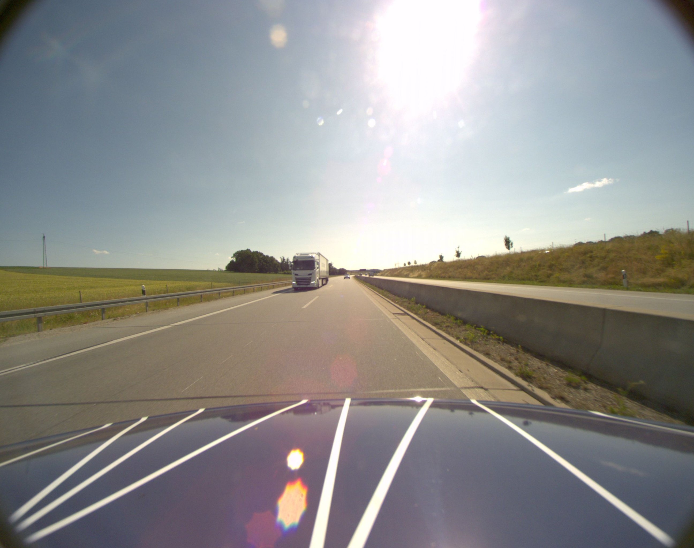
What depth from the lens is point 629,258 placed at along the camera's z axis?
18.4m

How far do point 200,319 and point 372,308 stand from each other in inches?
286

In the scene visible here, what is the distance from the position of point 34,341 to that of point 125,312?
6.26m

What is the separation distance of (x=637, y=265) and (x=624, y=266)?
847 mm

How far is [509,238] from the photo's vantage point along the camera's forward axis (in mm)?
44020

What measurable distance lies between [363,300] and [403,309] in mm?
4299

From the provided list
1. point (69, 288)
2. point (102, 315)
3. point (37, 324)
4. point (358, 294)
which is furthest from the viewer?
point (69, 288)

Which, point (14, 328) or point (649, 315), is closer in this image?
point (649, 315)

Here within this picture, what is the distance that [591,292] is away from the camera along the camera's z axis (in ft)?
43.9

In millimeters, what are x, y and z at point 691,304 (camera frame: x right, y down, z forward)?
(12093, 969, 8581)

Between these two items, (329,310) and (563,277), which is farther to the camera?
(563,277)

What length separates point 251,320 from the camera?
9.12 metres

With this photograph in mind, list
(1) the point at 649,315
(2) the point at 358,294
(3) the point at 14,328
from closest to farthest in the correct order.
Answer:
(1) the point at 649,315
(3) the point at 14,328
(2) the point at 358,294

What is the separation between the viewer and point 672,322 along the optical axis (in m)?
5.92

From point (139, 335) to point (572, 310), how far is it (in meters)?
13.7

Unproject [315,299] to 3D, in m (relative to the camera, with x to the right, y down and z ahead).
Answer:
(-2.16, 1.50, 15.75)

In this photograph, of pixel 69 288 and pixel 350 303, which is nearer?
pixel 350 303

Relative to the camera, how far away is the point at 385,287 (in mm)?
19802

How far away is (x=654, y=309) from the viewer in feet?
25.7

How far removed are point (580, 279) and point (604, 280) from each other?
179 cm

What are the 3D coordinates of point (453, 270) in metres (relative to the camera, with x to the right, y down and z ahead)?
(19.75, -1.16, 45.70)

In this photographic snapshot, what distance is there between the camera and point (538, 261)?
27229 mm

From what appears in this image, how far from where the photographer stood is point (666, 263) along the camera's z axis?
15.7 meters
